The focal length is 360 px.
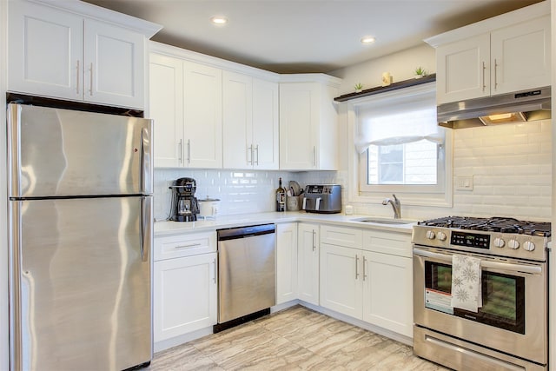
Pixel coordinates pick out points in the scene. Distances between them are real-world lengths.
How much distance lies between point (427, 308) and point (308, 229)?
125 centimetres

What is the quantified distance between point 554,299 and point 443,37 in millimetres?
1976

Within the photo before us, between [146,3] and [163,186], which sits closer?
[146,3]

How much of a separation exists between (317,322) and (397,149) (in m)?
1.82

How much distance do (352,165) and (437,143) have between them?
896 mm

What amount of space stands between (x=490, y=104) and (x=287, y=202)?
227 cm

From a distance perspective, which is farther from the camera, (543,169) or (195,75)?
(195,75)

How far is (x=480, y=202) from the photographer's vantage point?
112 inches

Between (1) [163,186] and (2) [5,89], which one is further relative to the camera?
(1) [163,186]

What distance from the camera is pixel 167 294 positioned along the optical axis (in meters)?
2.59

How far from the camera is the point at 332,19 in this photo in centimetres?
271

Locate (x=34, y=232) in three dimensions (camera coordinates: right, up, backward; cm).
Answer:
(-132, -25, -193)

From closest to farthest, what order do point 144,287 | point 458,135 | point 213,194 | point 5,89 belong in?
point 5,89, point 144,287, point 458,135, point 213,194

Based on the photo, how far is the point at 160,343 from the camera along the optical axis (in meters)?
2.63

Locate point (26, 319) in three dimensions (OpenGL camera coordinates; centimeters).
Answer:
(-136, -72, -193)

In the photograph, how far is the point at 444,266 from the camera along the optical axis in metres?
2.40

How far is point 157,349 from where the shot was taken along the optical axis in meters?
2.63

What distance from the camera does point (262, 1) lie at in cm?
243

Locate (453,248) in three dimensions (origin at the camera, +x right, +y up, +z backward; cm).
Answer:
(115, -42, -233)

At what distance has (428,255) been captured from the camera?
2455mm

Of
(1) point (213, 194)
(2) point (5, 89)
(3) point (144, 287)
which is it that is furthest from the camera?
(1) point (213, 194)

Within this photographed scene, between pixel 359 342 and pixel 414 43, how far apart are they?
8.53 feet

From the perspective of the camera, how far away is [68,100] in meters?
2.12
